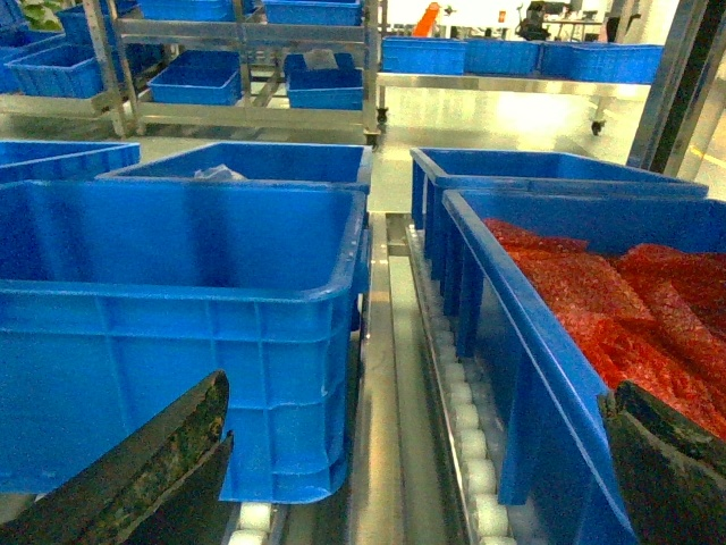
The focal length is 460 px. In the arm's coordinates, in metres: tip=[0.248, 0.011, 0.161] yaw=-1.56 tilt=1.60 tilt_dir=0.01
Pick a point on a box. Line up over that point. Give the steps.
Box: at (170, 318)
Going straight down, the gripper lands: below the image
Gap right in the image ≈ -0.126 m
Gap up in the image ≈ 0.147 m
Image right, in the arm's axes = (cos(yaw), sin(yaw)) = (cos(-1.56), sin(-1.56)) = (0.011, -1.000)
Image up, in the arm's axes = (-sin(yaw), cos(yaw)) = (1.000, 0.011)
Move = gap right * image right + gap up * image up = -0.126 * (0.011, -1.000) + 0.147 * (1.000, 0.011) = (0.146, 0.128) m
New position = tip + move = (0.248, 0.011) + (0.146, 0.128) = (0.394, 0.139) m
Distance to move = sqrt(0.146^2 + 0.128^2) = 0.194 m
Lined up before moving (within 0.02 m)? 0.194 >= 0.02, so no
